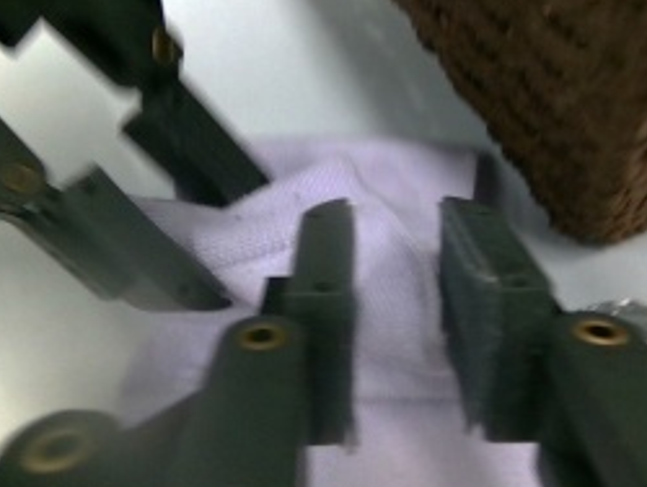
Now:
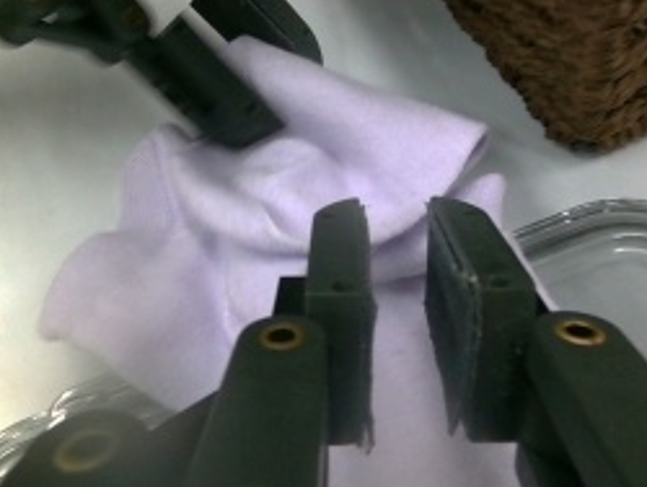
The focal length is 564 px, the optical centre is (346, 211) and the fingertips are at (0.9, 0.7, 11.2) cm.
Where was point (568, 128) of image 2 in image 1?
[574, 223]
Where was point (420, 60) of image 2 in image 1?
[418, 128]
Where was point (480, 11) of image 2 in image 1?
[482, 89]
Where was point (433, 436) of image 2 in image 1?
out of view
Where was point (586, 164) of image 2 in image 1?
[592, 255]
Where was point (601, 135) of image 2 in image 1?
[609, 233]
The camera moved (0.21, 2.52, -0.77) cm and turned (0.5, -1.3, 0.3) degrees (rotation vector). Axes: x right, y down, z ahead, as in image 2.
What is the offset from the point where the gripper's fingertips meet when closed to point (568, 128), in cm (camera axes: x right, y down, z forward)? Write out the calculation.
In image 1: (574, 223)
Lens distortion: small
Without the rotation = (574, 223) rotated by (-0.5, 1.3, -0.3) degrees = (589, 227)
Shift in y = 227 − 128 = 99 px
Pixels from centre = 227 − 211 = 16 px
Depth = (focal length × move down − pixels from centre × move ahead) / shift = (564 × 2.52 − 16 × (-0.77)) / 99 = (1421.28 − (-12.32)) / 99 = 1433.6 / 99 = 14.5 cm
Right of the camera = (x − centre x) × depth / focal length = (568 − 346) × 14.5 / 564 = 5.7 cm
Down from the camera = (y − centre y) × depth / focal length = (128 − 211) × 14.5 / 564 = -2.1 cm
From the fingertips = (right, down, depth) − fingertips = (5.7, -2.1, 14.5) − (0.9, 0.7, 11.2) = (4.8, -2.8, 3.3) cm
Would closing now pinch that exact spot? no
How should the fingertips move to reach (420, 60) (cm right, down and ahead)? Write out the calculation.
In image 1: (418, 128)
Lens distortion: small
Without the rotation = (418, 128) rotated by (-0.5, 1.3, -0.3) degrees = (431, 132)
Shift in y = 132 − 60 = 72 px
Pixels from centre = 132 − 211 = -79 px
Depth = (focal length × move down − pixels from centre × move ahead) / shift = (564 × 2.52 − (-79) × (-0.77)) / 72 = (1421.28 − 60.83) / 72 = 1360.45 / 72 = 18.9 cm
Right of the camera = (x − centre x) × depth / focal length = (420 − 346) × 18.9 / 564 = 2.5 cm
Down from the camera = (y − centre y) × depth / focal length = (60 − 211) × 18.9 / 564 = -5.1 cm
From the fingertips = (right, down, depth) − fingertips = (2.5, -5.1, 18.9) − (0.9, 0.7, 11.2) = (1.6, -5.8, 7.7) cm
Would closing now pinch that exact spot? no
